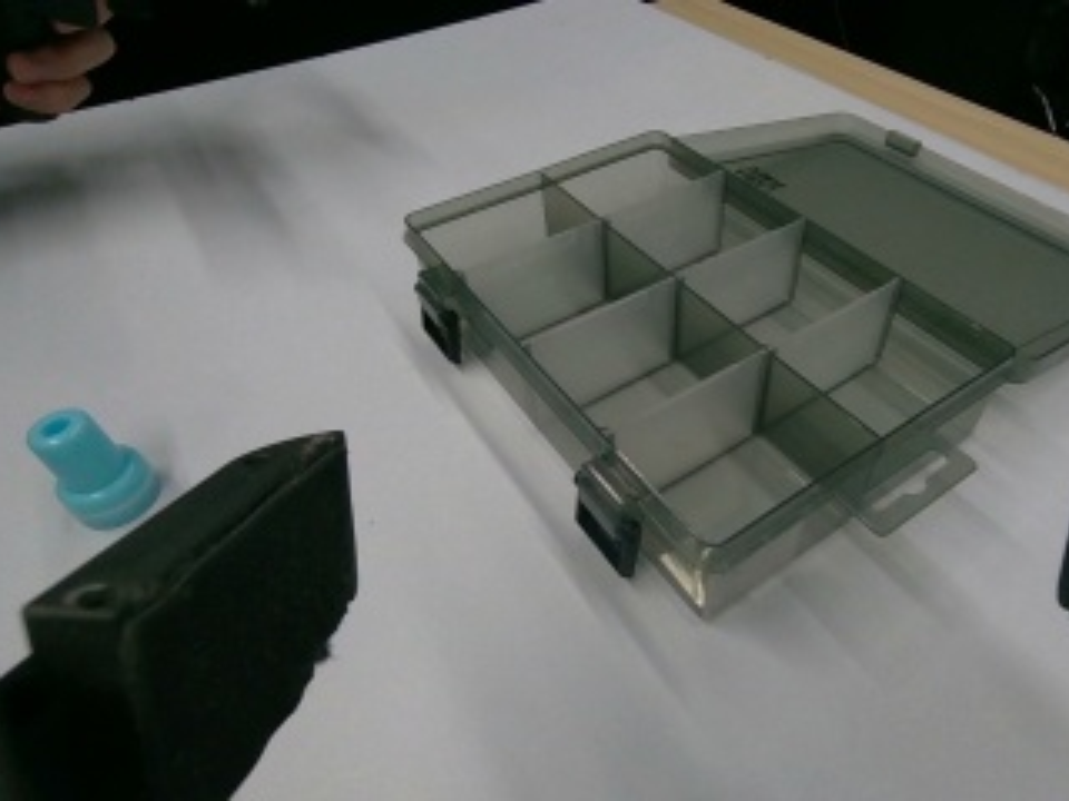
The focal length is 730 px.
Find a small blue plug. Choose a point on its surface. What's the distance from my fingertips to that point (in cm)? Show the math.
Where the fingertips would meet: pixel (690, 442), depth ~ 11.2 cm
Small blue plug: pixel (105, 478), depth ~ 23.3 cm
Forward = object depth - fingertip depth = 23.3 - 11.2 = 12.1 cm
Right of the fingertips ~ -18.0 cm
Down from the fingertips ~ 1.9 cm
Total distance = sqrt(forward**2 + right**2 + down**2) = sqrt(12.1**2 + (-18.0)**2 + 1.9**2) = 21.8 cm
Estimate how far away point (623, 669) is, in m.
0.203
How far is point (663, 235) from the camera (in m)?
0.316
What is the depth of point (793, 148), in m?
0.391
